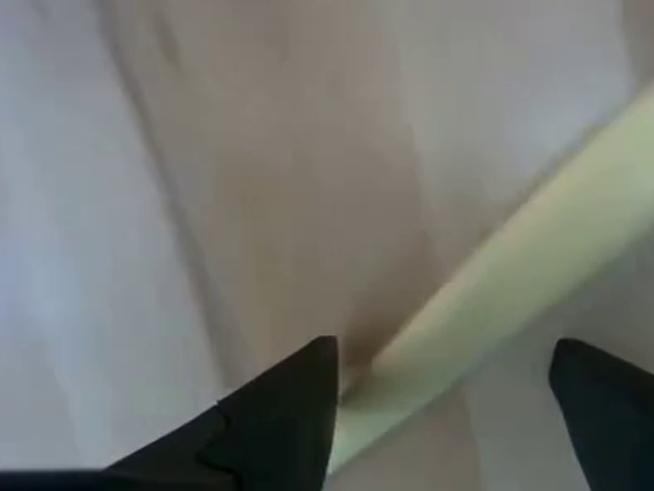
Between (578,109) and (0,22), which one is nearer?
(578,109)

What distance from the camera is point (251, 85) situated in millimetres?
102

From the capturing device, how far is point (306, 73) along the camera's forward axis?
99 millimetres

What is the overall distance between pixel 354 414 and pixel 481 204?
1.85 inches

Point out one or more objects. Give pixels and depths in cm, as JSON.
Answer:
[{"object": "pale slim knife", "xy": [580, 181], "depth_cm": 8.9}]

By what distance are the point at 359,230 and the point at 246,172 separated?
0.93 inches

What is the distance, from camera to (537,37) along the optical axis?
9.0 centimetres

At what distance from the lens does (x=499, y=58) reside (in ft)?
0.302

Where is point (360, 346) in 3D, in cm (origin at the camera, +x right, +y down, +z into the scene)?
(0.7, 1.9, 10.2)

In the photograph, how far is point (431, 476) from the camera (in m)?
0.101

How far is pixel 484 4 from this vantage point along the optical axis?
0.092 metres

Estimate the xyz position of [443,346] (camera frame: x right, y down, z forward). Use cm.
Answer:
(2.2, 1.9, 9.8)

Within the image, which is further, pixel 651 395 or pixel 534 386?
pixel 534 386

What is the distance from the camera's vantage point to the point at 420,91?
9.5 centimetres

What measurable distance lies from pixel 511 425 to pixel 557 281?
29 millimetres

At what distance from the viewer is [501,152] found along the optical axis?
93 mm

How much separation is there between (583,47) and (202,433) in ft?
0.282

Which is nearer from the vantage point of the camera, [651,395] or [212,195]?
[651,395]
